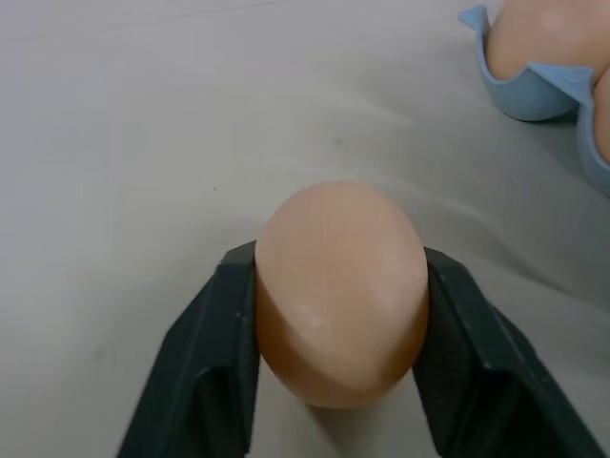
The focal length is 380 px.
The loose egg at pixel (341, 291) has a width of 3 cm.
From the viewpoint of this photo, the loose egg at pixel (341, 291) is 7 cm away.
At full length, the loose egg at pixel (341, 291) measures close to 5 cm.
